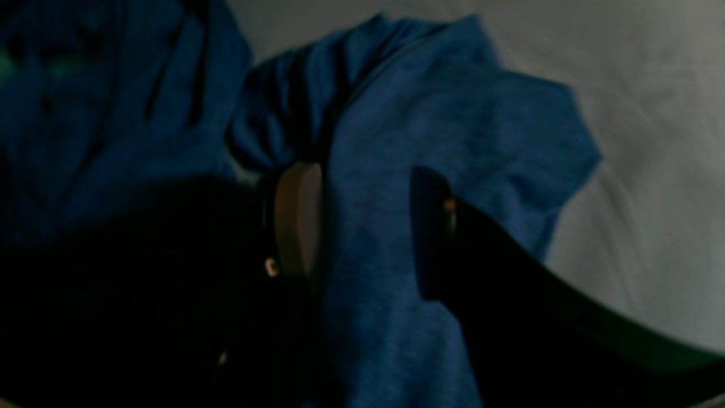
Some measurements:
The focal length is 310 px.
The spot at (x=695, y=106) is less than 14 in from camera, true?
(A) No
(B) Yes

(B) Yes

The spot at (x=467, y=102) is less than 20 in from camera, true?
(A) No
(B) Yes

(B) Yes

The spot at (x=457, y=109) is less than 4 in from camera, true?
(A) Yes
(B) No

(B) No

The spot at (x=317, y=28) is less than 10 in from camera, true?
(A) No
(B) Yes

(B) Yes

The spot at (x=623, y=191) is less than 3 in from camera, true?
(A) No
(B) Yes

(A) No

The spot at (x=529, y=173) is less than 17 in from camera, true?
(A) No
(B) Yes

(B) Yes

